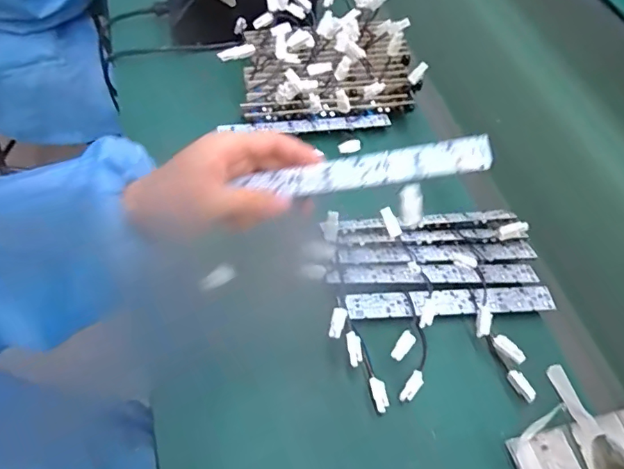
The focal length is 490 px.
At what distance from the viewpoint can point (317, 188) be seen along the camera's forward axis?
13.89 inches

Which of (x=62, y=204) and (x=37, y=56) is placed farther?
(x=37, y=56)

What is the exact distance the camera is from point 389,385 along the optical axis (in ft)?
1.302

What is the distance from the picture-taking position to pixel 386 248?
0.460 metres

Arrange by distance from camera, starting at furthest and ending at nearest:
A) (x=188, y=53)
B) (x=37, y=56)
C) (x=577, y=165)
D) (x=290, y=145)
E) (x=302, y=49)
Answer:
(x=37, y=56) > (x=577, y=165) > (x=188, y=53) > (x=302, y=49) > (x=290, y=145)

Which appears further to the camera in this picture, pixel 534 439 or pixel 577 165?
pixel 577 165

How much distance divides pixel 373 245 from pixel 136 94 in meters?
0.429

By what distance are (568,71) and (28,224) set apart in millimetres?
772

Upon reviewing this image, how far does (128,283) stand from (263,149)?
15.8 centimetres

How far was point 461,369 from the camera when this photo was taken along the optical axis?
15.90 inches

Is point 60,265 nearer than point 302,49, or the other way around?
point 60,265

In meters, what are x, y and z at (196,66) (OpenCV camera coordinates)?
(-0.155, -0.226, 0.657)

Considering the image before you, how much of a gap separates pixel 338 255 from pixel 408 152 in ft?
0.457

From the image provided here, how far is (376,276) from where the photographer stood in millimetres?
444

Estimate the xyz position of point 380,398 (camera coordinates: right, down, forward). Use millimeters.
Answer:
(55, 132, 393)

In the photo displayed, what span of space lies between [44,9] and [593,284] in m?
1.003

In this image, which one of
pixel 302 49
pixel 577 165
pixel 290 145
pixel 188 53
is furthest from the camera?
pixel 577 165

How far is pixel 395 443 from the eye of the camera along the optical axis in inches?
15.07

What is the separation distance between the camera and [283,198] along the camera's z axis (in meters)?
0.357

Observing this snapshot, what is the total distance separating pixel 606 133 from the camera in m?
0.711

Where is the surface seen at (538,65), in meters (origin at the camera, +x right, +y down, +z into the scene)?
(0.370, -0.276, 0.794)

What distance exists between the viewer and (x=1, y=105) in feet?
3.347

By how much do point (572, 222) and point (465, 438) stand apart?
1.443 ft
